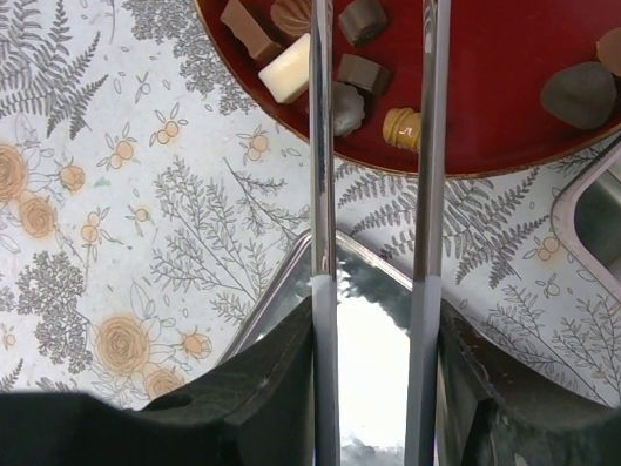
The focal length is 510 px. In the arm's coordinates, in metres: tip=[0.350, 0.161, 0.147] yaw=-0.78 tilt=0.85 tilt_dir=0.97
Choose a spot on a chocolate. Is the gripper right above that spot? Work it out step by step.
Chocolate: at (362, 17)
Spot straight below the gripper: (430, 269)
Offset right in the image ≈ -0.030 m
Offset up in the image ≈ 0.132 m
Image right, in the arm's axes = (cos(yaw), sin(yaw)) = (cos(-0.78), sin(-0.78)) = (0.711, -0.703)
Image up, in the arm's axes = (-sin(yaw), cos(yaw)) = (0.703, 0.711)
Move = offset right × image right + offset up × image up = -0.030 × (0.711, -0.703) + 0.132 × (0.703, 0.711) = (0.071, 0.115) m
New position = tip + move = (0.350, 0.161) + (0.071, 0.115) = (0.421, 0.276) m
Length of the move = √(0.071² + 0.115²) = 0.135 m
Lined up (within 0.02 m)? 0.135 ≥ 0.02, so no
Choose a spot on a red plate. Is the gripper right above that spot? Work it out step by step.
Red plate: at (538, 6)
Spot straight below the gripper: (430, 269)
Offset right in the image ≈ 0.059 m
Offset up in the image ≈ 0.138 m
Image right, in the arm's axes = (cos(yaw), sin(yaw)) = (cos(-0.78), sin(-0.78)) = (0.711, -0.703)
Image up, in the arm's axes = (-sin(yaw), cos(yaw)) = (0.703, 0.711)
Move = offset right × image right + offset up × image up = 0.059 × (0.711, -0.703) + 0.138 × (0.703, 0.711) = (0.139, 0.057) m
New position = tip + move = (0.350, 0.161) + (0.139, 0.057) = (0.489, 0.218) m
Length of the move = √(0.139² + 0.057²) = 0.150 m
Lined up (within 0.02 m)? 0.150 ≥ 0.02, so no
